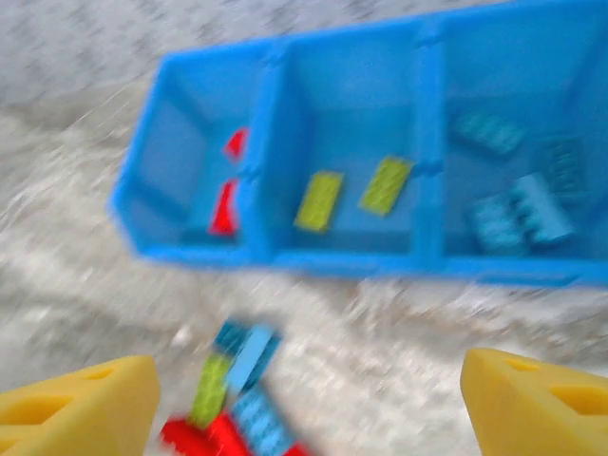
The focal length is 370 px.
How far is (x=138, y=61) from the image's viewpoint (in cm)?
60.9

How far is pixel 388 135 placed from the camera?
1.425 ft

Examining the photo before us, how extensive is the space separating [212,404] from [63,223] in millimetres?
363

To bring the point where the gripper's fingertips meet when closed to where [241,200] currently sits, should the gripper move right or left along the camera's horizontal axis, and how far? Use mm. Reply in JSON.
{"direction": "left", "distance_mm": 57}

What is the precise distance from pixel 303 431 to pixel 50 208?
49.4cm

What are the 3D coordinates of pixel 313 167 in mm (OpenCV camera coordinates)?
(10, -73, 447)

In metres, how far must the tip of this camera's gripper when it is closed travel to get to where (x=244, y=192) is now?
0.249

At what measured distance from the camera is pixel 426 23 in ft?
1.124

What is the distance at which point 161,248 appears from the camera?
39.8 centimetres

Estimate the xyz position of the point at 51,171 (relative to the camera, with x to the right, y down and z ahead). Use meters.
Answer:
(-0.409, -0.092, 0.592)

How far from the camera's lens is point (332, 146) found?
450mm

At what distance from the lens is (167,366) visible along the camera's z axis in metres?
0.405

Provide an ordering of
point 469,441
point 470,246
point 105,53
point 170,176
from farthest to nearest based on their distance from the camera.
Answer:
point 105,53, point 170,176, point 470,246, point 469,441

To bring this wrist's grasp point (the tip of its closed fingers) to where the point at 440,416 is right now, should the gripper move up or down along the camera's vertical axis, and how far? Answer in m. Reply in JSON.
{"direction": "down", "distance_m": 0.126}

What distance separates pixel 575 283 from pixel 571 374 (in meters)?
0.268

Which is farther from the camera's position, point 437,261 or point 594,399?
point 437,261

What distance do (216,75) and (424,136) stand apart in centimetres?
27.4

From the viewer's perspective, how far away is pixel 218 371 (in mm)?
376

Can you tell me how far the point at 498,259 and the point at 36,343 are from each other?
0.540m

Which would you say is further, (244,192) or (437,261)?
(244,192)

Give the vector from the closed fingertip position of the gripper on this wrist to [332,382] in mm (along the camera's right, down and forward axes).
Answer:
(24, 111, 258)

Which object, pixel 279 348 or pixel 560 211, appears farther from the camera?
pixel 279 348

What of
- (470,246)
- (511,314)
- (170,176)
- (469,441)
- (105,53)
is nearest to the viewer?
(469,441)

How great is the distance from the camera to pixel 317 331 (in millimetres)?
374

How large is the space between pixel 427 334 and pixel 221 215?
255mm

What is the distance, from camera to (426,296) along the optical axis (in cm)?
35.7

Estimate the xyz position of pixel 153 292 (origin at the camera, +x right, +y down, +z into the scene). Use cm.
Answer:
(-18.4, 7.7, 44.7)
